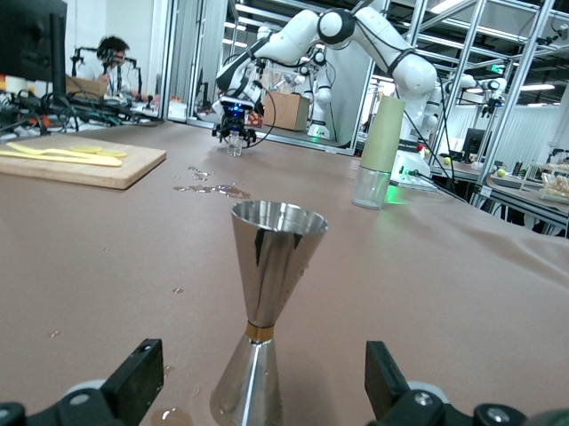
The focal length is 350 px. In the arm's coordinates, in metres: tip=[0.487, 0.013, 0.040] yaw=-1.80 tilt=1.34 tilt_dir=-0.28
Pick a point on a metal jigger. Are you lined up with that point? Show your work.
Metal jigger: at (279, 235)
Spot straight below the gripper: (265, 346)
Gap right in the image ~ -0.003 m
Gap up in the image ~ 0.000 m
Image right, in the arm's axes = (cos(yaw), sin(yaw)) = (cos(-1.80), sin(-1.80)) = (-0.227, -0.974)
Image up, in the arm's axes = (-sin(yaw), cos(yaw)) = (0.974, -0.227)
Move = gap right * image right + gap up * image up = -0.003 * (-0.227, -0.974) + 0.000 * (0.974, -0.227) = (0.001, 0.003) m
Goal = tip + move = (0.487, 0.013) + (0.001, 0.003) = (0.488, 0.016) m
Length of the move = sqrt(0.001**2 + 0.003**2) = 0.003 m
Lined up (within 0.02 m)? 0.003 < 0.02, so yes
